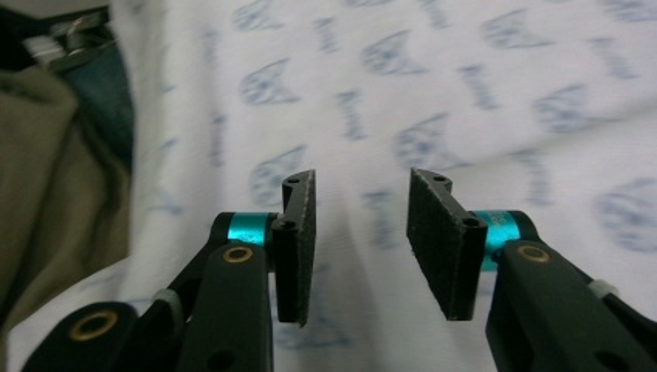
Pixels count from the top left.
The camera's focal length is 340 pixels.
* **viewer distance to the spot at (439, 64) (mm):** 154
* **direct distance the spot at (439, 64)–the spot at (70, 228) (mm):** 243
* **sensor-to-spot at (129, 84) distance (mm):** 295
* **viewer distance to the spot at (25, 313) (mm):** 191
